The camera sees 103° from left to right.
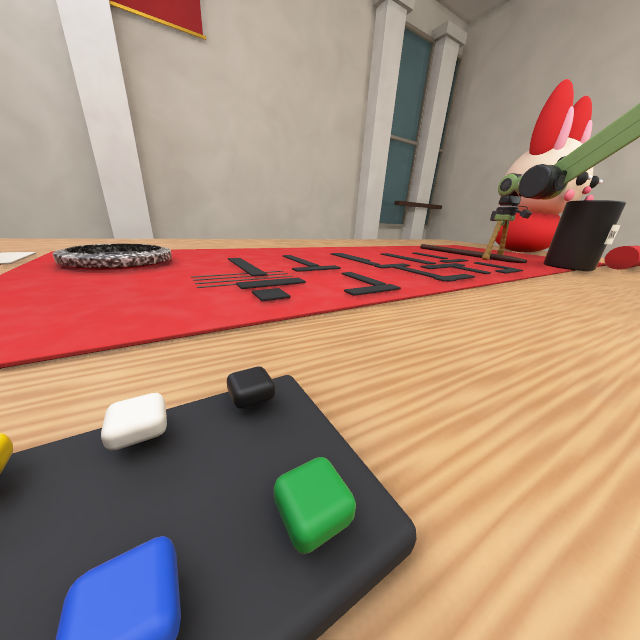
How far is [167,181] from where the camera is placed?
216.3 cm

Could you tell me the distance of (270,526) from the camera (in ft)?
0.337

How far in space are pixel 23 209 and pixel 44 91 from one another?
2.586 ft

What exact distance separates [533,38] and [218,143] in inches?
136.07

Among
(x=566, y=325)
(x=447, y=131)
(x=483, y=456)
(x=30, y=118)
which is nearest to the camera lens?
(x=483, y=456)

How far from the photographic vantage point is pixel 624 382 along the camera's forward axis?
0.249 meters

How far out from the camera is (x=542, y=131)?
1.184 metres

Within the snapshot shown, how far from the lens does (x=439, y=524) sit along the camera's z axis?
123 mm

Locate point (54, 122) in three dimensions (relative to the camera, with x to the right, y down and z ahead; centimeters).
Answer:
(-182.0, -135.4, 173.9)

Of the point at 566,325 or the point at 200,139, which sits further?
the point at 200,139

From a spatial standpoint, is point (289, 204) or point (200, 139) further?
point (289, 204)

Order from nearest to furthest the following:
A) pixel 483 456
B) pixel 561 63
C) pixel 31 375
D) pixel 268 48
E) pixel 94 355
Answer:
pixel 483 456
pixel 31 375
pixel 94 355
pixel 268 48
pixel 561 63

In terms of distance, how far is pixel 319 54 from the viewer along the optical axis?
2420mm

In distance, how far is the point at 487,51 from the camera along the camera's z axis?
9.890ft

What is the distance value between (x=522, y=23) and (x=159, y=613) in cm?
473.8

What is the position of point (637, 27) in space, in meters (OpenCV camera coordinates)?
(2.650, -2.441, 2.118)

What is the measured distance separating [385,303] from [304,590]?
0.395 m

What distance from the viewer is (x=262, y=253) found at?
33.99 inches

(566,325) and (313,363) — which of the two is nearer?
(313,363)

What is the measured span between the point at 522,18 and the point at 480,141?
108.9 cm

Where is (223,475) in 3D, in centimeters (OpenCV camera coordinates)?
(-4.6, 7.5, 12.2)

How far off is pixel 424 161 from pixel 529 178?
301.9 centimetres

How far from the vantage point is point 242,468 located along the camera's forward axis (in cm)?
12.5
